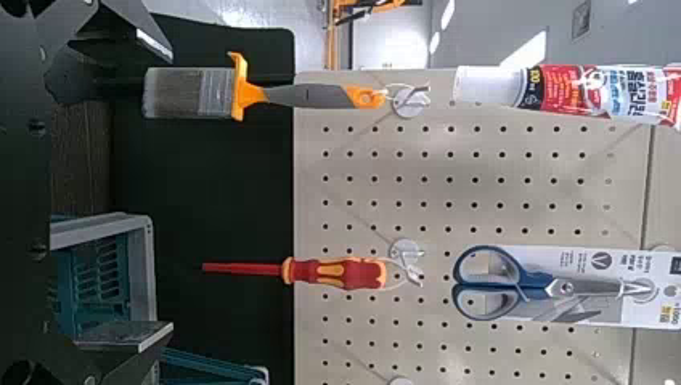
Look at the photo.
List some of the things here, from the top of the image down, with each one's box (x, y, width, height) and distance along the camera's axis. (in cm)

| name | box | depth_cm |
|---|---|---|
| red and white tube | [453, 64, 228, 66] | 28.9 |
| beige pegboard | [294, 71, 355, 314] | 40.4 |
| white pegboard hook | [385, 83, 45, 36] | 39.3 |
| teal plastic crate | [48, 234, 82, 104] | 32.6 |
| white pegboard hook | [389, 239, 37, 48] | 41.2 |
| blue-handled scissors | [453, 245, 199, 76] | 31.5 |
| red screwdriver | [202, 257, 185, 33] | 33.3 |

